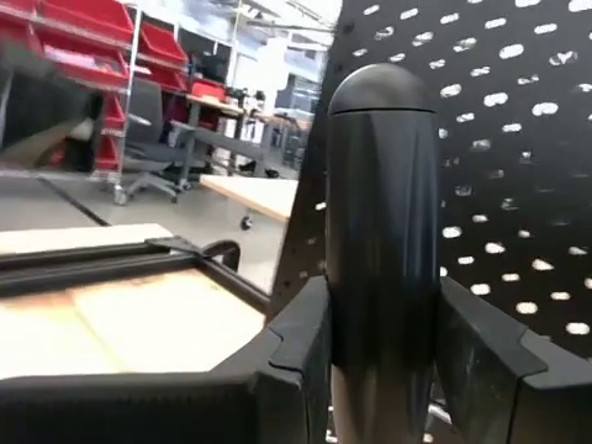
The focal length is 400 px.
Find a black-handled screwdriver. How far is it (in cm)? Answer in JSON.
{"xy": [381, 234], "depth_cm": 8.9}
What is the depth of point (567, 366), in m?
0.061
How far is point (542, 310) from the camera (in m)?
0.211
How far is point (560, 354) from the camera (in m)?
0.065
